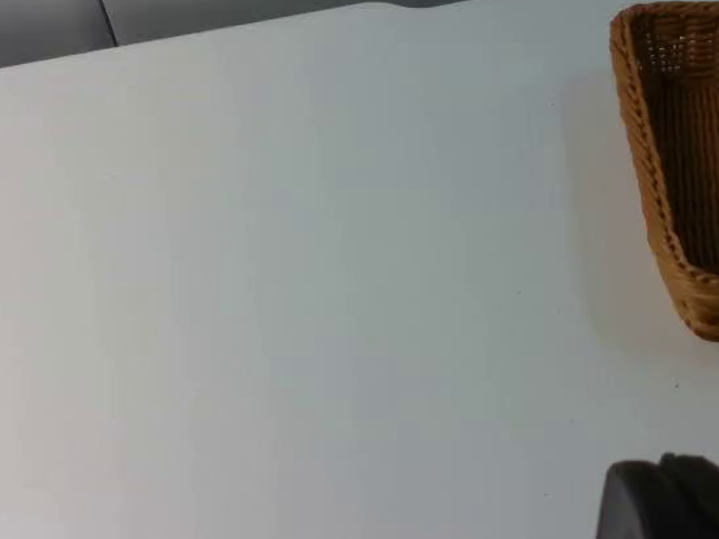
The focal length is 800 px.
estimated depth of the spot at (x=393, y=307):
51.0 cm
the spot at (x=115, y=419) depth estimate:
46.8 cm
depth to the spot at (x=97, y=166):
62.7 cm
depth reading for the spot at (x=423, y=411):
45.7 cm
camera range to the spot at (x=303, y=389):
47.3 cm
depth difference (the spot at (x=641, y=68) farther than the spot at (x=440, y=325)):
11.5 cm
